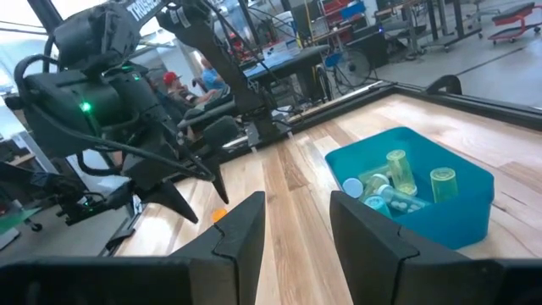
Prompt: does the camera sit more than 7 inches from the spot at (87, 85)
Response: Yes.

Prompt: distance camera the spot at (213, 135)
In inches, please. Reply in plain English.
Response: Estimated at 13.2 inches.

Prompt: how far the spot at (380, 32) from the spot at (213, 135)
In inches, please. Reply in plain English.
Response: Close to 148.0 inches.

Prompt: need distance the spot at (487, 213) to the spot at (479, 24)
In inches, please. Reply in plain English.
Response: They're about 184.6 inches apart.

